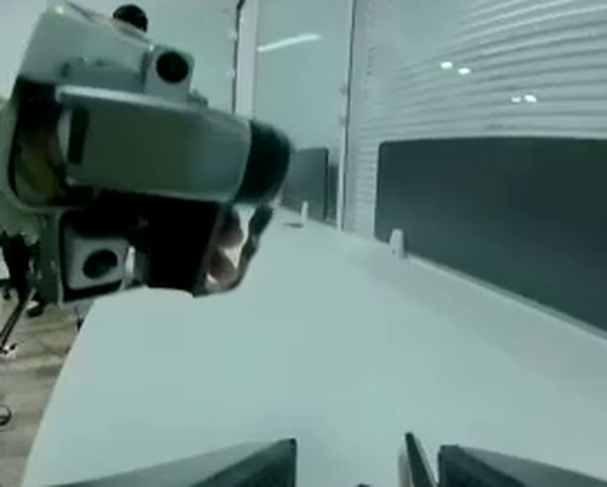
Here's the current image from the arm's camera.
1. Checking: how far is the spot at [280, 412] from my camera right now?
Roughly 9 inches from the viewpoint.
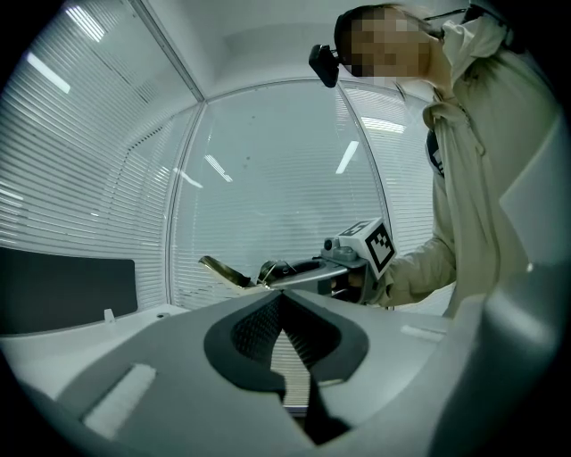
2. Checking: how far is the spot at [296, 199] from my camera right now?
Roughly 25 inches from the viewpoint.
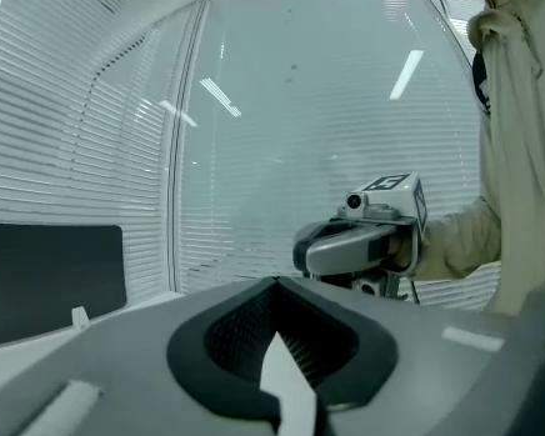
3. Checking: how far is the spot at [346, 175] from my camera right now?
Roughly 20 inches from the viewpoint.
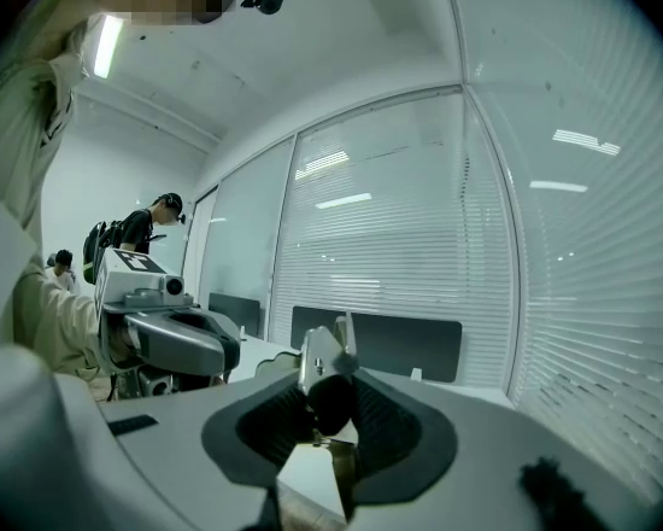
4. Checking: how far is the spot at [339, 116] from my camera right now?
Roughly 47 inches from the viewpoint.
